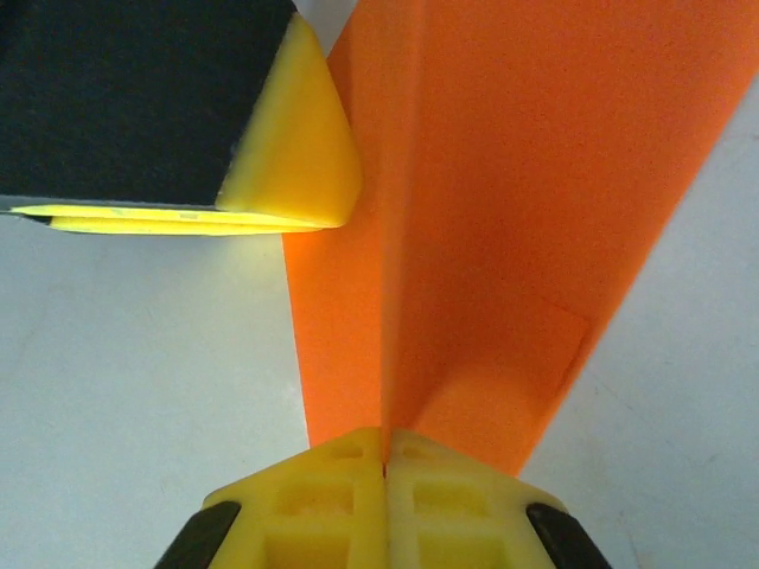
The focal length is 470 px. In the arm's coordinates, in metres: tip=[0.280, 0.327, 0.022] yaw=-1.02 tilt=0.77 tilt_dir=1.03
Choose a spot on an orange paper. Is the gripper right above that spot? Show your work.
Orange paper: pixel (474, 212)
Going straight down, the gripper lands at: (404, 443)
Offset right in the picture ≈ 0.018 m
Offset up in the picture ≈ 0.051 m
Picture right, in the arm's axes = (cos(yaw), sin(yaw)) = (cos(-1.02), sin(-1.02)) = (0.523, -0.852)
Picture up, in the arm's axes = (-sin(yaw), cos(yaw)) = (0.852, 0.523)
Move = offset right · picture right + offset up · picture up = 0.018 · (0.523, -0.852) + 0.051 · (0.852, 0.523) = (0.053, 0.011) m
New position = tip + move = (0.280, 0.327) + (0.053, 0.011) = (0.333, 0.338) m
Length of the move = √(0.053² + 0.011²) = 0.054 m
Lined up (within 0.02 m)? 0.054 ≥ 0.02, so no
